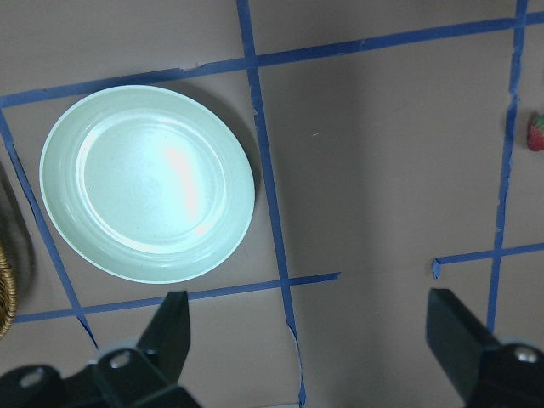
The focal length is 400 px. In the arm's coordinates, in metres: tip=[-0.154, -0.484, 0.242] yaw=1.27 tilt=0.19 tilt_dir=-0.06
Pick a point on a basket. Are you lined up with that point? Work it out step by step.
Basket: pixel (8, 291)
Going straight down, the gripper lands at: (284, 149)
Offset right in the picture: about -0.275 m
Offset up in the picture: about -0.128 m
Picture right, in the arm's axes = (cos(yaw), sin(yaw)) = (cos(1.27), sin(1.27)) = (0.296, 0.955)
Picture up, in the arm's axes = (-sin(yaw), cos(yaw)) = (-0.955, 0.296)
Move = offset right * picture right + offset up * picture up = -0.275 * (0.296, 0.955) + (-0.128) * (-0.955, 0.296) = (0.041, -0.301) m
New position = tip + move = (-0.154, -0.484) + (0.041, -0.301) = (-0.113, -0.785) m
Distance to move = sqrt(0.041^2 + (-0.301)^2) = 0.304 m
Lined up (within 0.02 m)? 0.304 >= 0.02, so no
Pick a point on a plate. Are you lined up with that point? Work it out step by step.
Plate: pixel (146, 178)
Going straight down, the gripper lands at: (284, 149)
Offset right in the picture: about -0.133 m
Offset up in the picture: about -0.026 m
Picture right, in the arm's axes = (cos(yaw), sin(yaw)) = (cos(1.27), sin(1.27)) = (0.296, 0.955)
Picture up, in the arm's axes = (-sin(yaw), cos(yaw)) = (-0.955, 0.296)
Move = offset right * picture right + offset up * picture up = -0.133 * (0.296, 0.955) + (-0.026) * (-0.955, 0.296) = (-0.015, -0.135) m
New position = tip + move = (-0.154, -0.484) + (-0.015, -0.135) = (-0.169, -0.619) m
Distance to move = sqrt((-0.015)^2 + (-0.135)^2) = 0.136 m
Lined up (within 0.02 m)? 0.136 >= 0.02, so no
